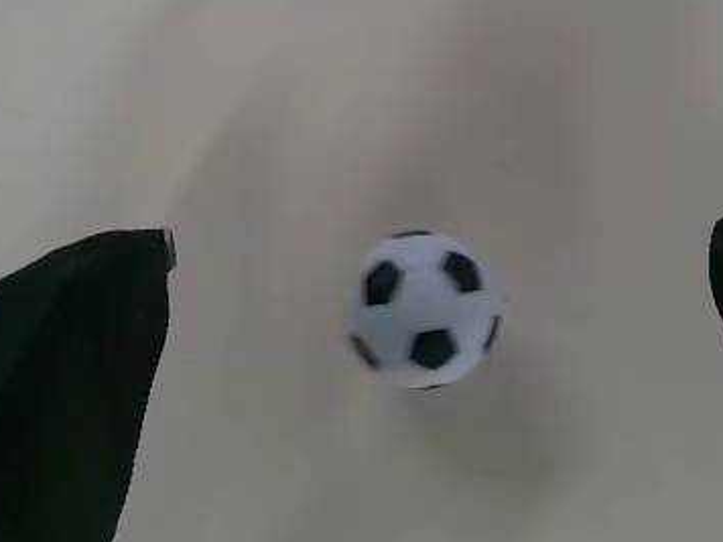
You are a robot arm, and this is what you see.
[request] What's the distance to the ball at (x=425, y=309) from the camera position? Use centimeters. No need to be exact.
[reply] About 11 centimeters.
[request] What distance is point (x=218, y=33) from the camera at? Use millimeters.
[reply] I'd say 156 millimeters.
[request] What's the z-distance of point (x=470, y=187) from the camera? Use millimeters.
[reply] About 140 millimeters from the camera.
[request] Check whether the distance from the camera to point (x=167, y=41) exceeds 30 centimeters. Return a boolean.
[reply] false
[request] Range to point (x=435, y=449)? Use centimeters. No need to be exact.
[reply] Looks like 12 centimeters.
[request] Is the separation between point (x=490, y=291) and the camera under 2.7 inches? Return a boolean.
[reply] false
